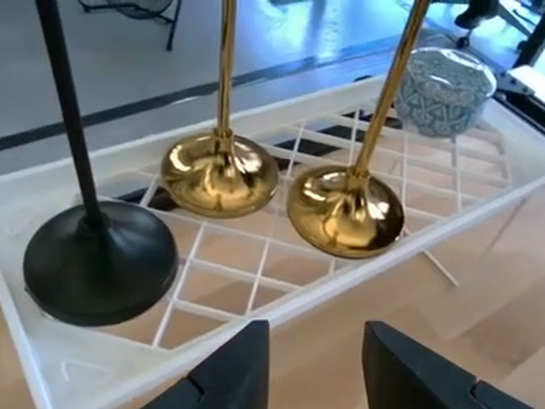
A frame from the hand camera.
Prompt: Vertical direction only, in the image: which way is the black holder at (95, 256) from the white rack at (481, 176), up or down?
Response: down

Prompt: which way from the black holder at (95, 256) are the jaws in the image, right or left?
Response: right

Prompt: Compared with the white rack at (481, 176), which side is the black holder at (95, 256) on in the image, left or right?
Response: left

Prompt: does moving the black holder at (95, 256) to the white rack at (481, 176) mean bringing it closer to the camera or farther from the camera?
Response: farther

